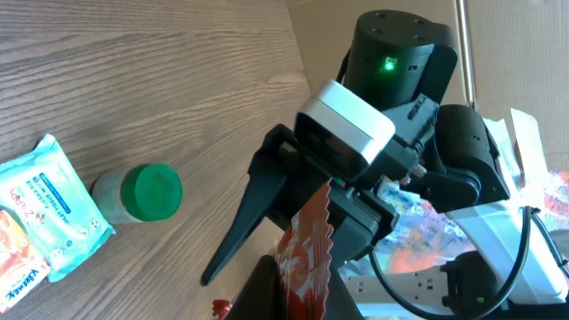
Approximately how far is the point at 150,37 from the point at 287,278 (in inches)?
19.68

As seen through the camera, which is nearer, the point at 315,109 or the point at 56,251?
the point at 315,109

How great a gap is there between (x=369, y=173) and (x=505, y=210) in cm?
18.4

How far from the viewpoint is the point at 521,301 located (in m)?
0.336

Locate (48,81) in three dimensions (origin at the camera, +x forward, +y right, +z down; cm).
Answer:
(34.7, -26.1, -8.7)

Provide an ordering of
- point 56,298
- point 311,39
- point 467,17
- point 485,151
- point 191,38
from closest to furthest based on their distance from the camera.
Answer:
point 485,151
point 56,298
point 191,38
point 467,17
point 311,39

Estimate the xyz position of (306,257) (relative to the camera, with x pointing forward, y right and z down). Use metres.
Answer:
(0.072, 0.005, 0.023)

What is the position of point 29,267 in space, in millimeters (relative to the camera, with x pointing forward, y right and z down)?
(289, -235, 99)

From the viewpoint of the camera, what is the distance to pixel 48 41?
35.2 centimetres

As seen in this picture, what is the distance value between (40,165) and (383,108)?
1.068 ft

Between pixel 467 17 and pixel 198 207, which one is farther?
pixel 467 17

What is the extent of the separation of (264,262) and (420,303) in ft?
1.317

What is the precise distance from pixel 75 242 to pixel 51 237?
2.5 cm

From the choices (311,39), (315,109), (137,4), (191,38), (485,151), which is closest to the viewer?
(315,109)

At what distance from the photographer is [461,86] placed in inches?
34.99

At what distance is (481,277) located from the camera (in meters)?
0.379

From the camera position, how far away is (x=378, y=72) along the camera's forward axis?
8.10 inches

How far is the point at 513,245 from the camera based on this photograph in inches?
11.51

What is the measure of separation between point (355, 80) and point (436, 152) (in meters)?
0.083

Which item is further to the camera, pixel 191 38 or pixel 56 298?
pixel 191 38

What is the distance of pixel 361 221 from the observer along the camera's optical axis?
184 mm

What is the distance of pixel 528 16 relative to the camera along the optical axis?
78.5 centimetres

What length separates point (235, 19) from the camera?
68.8 cm
